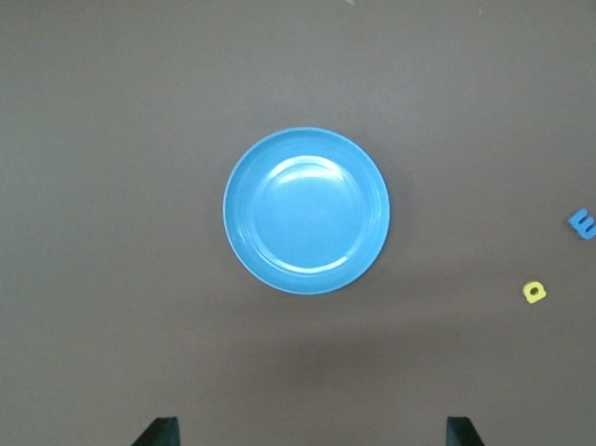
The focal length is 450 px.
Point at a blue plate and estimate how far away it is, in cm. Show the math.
Pixel: (307, 207)
Edge pixels: (306, 127), (306, 294)
Apparent size = 294 - 127 = 167 px
Real size ~ 19.8 cm
Distance = focal length * real size / apparent size = 450 * 19.8 / 167 = 53.4 cm
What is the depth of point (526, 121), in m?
0.543
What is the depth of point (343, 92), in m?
0.540
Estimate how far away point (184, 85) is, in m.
0.540
